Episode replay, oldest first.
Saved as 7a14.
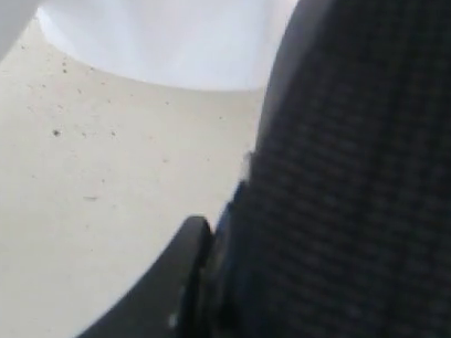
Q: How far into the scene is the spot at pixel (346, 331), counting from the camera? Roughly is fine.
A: 7 cm
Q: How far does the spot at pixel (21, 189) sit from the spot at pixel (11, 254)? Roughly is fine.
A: 4 cm
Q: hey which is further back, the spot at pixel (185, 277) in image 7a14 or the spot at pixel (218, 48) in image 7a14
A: the spot at pixel (218, 48) in image 7a14
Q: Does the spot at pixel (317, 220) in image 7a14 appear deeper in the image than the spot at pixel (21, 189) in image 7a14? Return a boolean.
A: false
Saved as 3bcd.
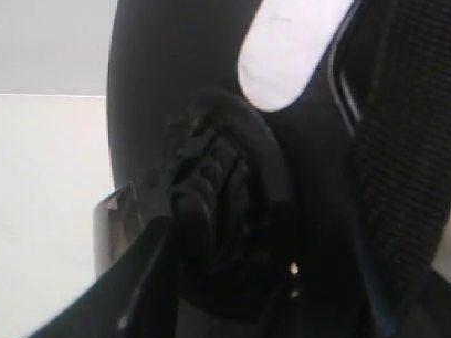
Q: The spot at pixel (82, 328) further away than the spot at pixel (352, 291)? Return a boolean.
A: false
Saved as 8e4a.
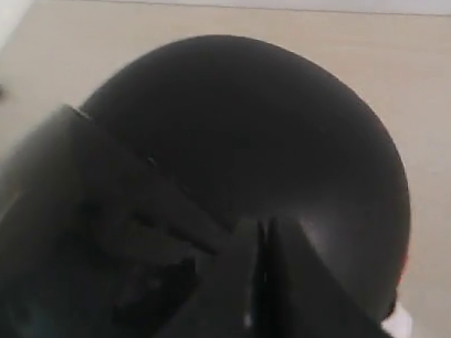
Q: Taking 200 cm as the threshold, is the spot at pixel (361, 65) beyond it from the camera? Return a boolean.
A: false
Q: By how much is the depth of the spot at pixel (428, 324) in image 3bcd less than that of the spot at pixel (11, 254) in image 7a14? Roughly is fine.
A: 31 cm
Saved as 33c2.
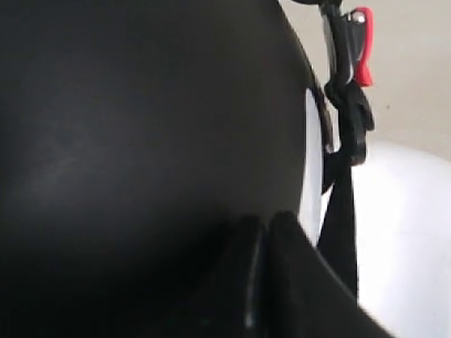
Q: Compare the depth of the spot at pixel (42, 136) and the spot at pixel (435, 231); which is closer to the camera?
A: the spot at pixel (42, 136)
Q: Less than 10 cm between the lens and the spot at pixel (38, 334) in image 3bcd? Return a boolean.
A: true
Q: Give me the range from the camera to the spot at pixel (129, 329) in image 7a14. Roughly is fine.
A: 8 cm
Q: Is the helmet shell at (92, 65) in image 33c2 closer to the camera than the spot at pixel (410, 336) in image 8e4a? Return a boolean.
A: true
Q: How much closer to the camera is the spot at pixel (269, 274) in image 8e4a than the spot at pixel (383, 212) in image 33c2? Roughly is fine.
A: 24 cm
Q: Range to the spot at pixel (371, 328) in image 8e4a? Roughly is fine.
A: 8 cm
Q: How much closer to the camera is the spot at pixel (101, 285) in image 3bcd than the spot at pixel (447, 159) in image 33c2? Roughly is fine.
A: 28 cm
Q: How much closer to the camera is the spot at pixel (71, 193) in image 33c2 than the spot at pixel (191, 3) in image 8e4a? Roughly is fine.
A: 78 cm
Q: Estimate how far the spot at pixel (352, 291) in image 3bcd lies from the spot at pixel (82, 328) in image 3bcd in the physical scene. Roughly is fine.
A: 5 cm
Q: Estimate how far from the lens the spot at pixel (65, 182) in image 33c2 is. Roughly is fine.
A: 9 cm
